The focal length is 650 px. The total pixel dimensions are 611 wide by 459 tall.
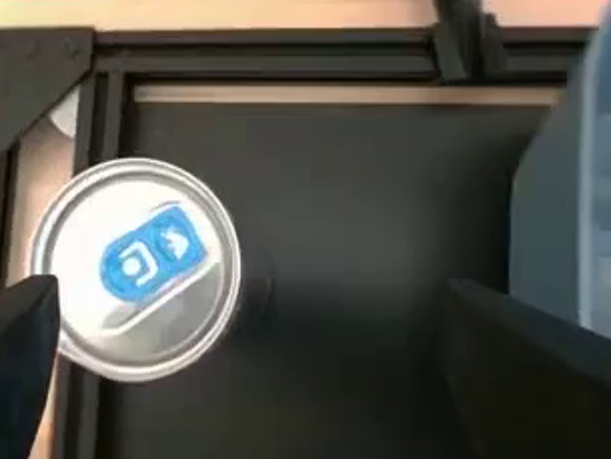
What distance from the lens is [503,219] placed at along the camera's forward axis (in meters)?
0.284

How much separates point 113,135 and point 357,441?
0.165 meters

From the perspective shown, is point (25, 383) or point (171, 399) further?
point (171, 399)

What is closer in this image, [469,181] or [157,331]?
[157,331]

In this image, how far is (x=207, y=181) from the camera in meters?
0.288

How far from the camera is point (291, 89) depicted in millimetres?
293

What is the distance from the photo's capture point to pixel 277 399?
277 mm

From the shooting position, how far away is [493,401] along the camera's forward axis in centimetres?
9.6

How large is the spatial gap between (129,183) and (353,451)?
167 mm

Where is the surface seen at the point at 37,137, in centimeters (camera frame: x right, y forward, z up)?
(-12.5, 28.5, 4.3)

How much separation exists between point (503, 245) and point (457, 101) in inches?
2.49

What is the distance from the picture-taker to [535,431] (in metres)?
0.087

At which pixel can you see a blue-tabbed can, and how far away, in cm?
[137, 269], 15.2 cm

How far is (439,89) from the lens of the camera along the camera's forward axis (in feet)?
0.953

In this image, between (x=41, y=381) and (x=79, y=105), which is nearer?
(x=41, y=381)

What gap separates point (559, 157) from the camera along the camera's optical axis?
197 millimetres

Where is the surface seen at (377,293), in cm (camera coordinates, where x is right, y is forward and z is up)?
(2.8, 28.2, -2.6)

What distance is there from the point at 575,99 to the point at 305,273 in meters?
0.134
